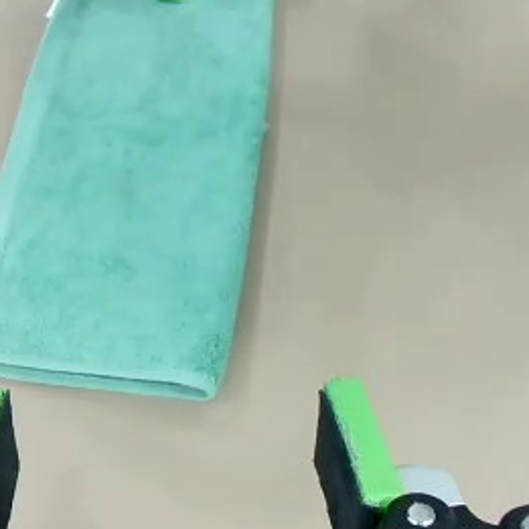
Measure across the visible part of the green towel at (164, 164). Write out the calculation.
Real size: about 16.8 cm
Opposite edges: (11, 142), (256, 178)
Apparent size = sqrt((256 - 11)^2 + (178 - 142)^2) = 248 px
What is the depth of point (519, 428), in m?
0.36
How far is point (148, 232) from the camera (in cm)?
44.6
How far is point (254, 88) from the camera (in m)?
0.49
